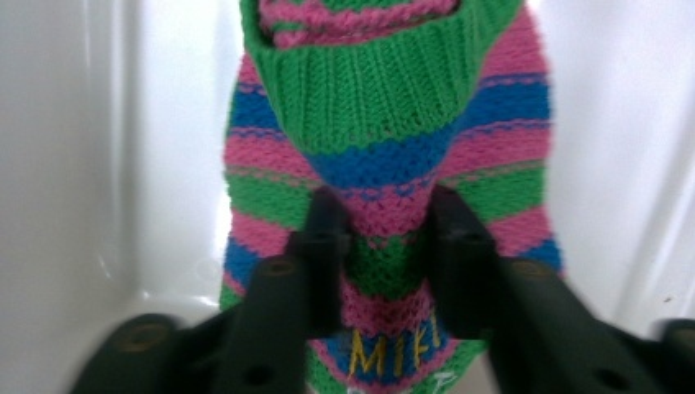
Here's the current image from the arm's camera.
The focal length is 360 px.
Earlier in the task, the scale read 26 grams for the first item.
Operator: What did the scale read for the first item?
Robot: 26 grams
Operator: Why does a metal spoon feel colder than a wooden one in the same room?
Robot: Metal carries heat away from your hand faster than wood does.
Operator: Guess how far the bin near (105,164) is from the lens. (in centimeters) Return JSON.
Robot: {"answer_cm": 14}
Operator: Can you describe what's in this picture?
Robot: A dark gripper is over a striped green, pink and blue knitted item with yellow lettering, lying in a white container.
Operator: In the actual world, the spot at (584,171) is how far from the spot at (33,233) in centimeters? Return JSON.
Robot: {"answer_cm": 21}
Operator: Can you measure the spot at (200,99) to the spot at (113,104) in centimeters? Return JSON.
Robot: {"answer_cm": 3}
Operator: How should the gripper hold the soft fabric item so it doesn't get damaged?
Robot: Gently, without snagging the yarn
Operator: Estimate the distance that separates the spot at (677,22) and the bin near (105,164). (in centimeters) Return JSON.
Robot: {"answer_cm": 22}
